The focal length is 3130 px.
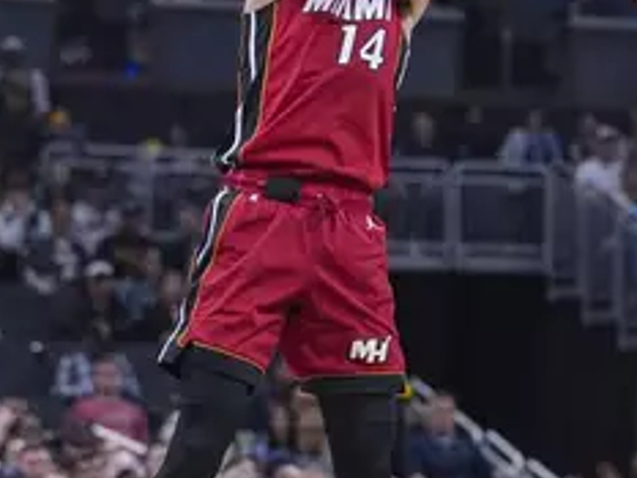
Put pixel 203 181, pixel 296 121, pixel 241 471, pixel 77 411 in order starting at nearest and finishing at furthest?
1. pixel 296 121
2. pixel 241 471
3. pixel 77 411
4. pixel 203 181

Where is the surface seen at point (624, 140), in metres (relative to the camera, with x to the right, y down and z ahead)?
(2.54, -0.82, 25.89)

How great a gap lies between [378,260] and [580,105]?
63.3ft

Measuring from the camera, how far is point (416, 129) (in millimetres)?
26086

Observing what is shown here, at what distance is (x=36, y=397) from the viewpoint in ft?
70.1

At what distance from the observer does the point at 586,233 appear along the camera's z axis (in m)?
24.5

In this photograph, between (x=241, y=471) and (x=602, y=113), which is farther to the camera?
(x=602, y=113)

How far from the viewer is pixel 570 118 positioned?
27.3 meters

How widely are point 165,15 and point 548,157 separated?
3729 mm

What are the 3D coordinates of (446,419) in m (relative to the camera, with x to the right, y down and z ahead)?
(0.84, 1.18, 20.39)

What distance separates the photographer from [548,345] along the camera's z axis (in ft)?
83.1

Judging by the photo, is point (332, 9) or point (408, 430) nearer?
point (332, 9)

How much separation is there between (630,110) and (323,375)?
19.4 m

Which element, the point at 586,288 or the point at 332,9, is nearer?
the point at 332,9

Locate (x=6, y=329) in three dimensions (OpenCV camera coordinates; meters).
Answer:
(-2.22, 0.64, 22.35)

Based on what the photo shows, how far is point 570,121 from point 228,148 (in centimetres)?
1894

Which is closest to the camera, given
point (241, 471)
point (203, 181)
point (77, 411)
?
point (241, 471)

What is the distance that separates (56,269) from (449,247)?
3.42m

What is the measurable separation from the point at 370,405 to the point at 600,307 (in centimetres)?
1631

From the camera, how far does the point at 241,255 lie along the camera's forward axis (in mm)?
8281

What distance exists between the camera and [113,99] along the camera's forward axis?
26.9 m

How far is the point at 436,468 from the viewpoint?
19.9m

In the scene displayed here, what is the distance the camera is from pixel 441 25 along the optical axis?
91.0 ft
